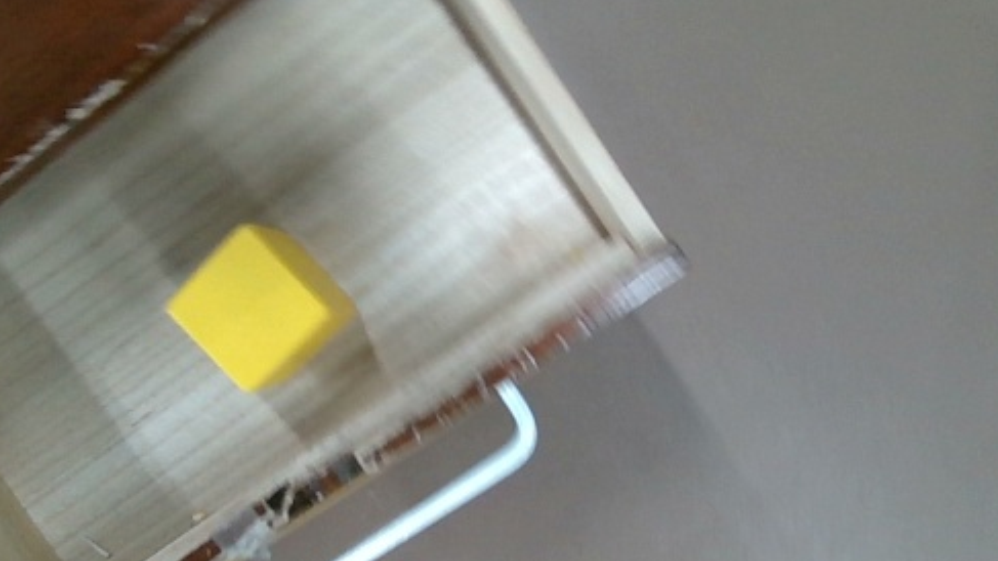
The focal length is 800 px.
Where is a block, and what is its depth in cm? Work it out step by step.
Position in the image: (261, 306)
Edges: (211, 255), (310, 359)
Size in the image = √((310 − 211)² + (359 − 255)²) = 144 px
Physical size ≈ 5.5 cm
Depth = focal length × physical size ÷ size in the image = 800 × 5.5 ÷ 144 = 30.6 cm
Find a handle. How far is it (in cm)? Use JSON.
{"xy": [378, 539], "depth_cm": 33.3}
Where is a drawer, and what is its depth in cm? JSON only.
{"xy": [39, 379], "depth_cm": 37.1}
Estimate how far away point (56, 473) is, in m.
0.37
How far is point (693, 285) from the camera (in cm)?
45.5
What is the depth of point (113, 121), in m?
0.35
